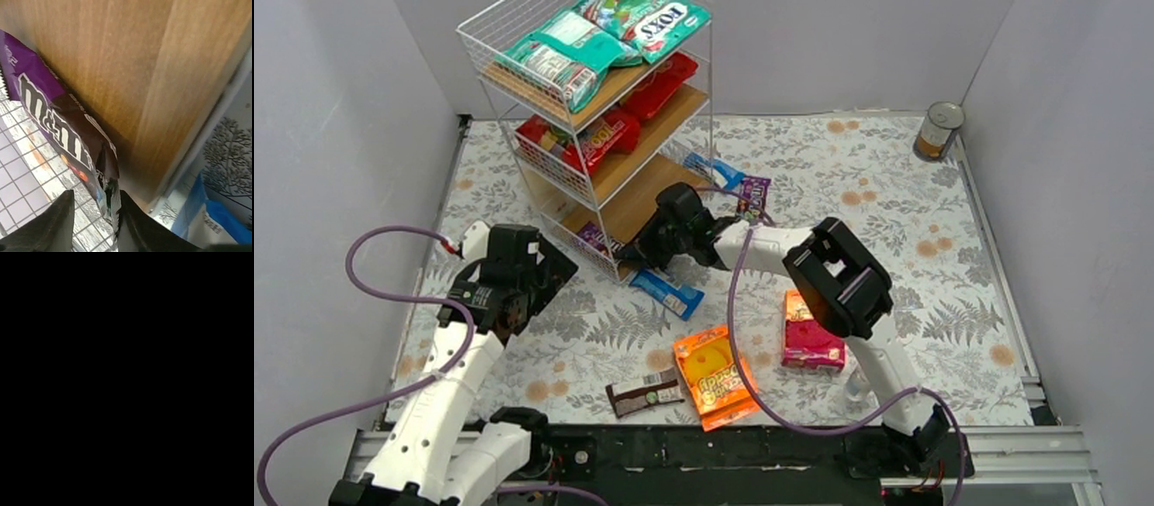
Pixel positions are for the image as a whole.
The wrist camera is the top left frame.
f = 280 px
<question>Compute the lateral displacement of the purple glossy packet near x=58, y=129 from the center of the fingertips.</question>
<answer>1.9 centimetres to the left.</answer>
